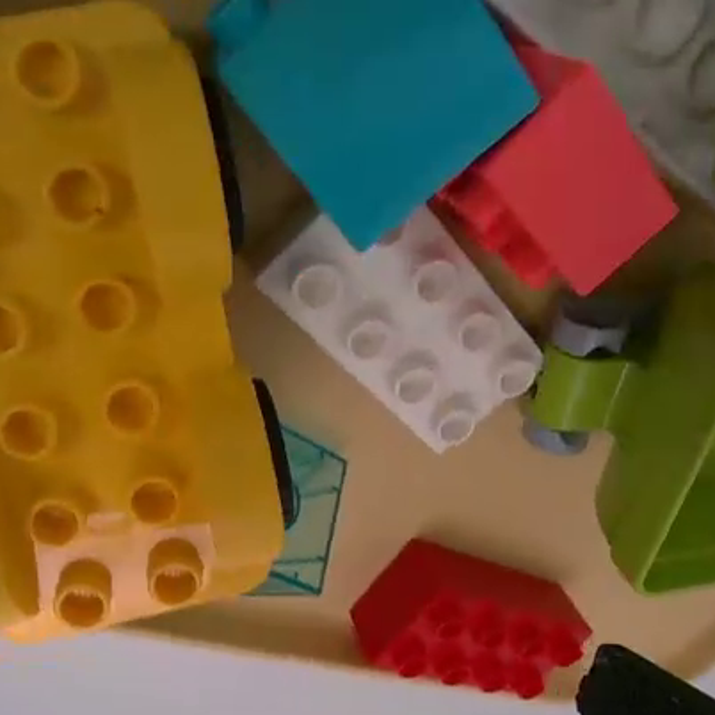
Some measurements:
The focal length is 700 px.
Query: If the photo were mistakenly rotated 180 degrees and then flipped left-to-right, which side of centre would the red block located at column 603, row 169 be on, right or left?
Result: right
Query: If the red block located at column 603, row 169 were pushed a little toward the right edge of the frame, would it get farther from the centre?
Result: yes
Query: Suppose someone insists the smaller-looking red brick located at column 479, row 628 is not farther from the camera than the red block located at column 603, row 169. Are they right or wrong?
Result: wrong
